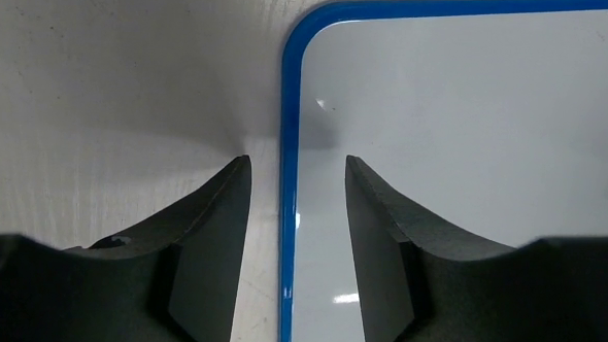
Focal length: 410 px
Sideways adjustment for the whiteboard at x=485, y=106, in inches?
3 inches to the right

Can you tell how far the whiteboard at x=485, y=106 is from the camera, in inches?
7 inches

